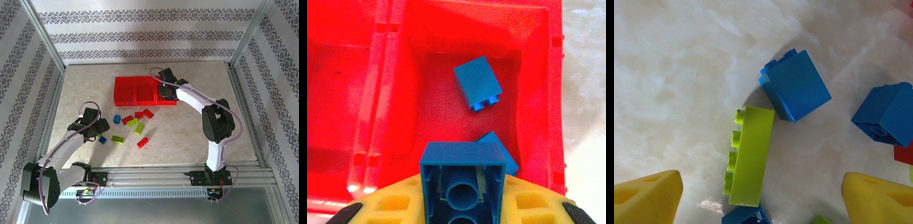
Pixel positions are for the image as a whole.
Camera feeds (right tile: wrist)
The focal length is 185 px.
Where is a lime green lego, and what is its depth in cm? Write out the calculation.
Position in the image: (749, 156)
Edges: (739, 205), (756, 107)
Size in pixels = √((756 - 739)² + (205 - 107)²) = 99 px
Real size ≈ 6.3 cm
Distance from the camera = focal length · real size / size in pixels = 185 · 6.3 / 99 = 11.8 cm
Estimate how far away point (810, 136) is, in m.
0.157
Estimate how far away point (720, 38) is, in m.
0.143
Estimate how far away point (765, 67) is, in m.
0.128
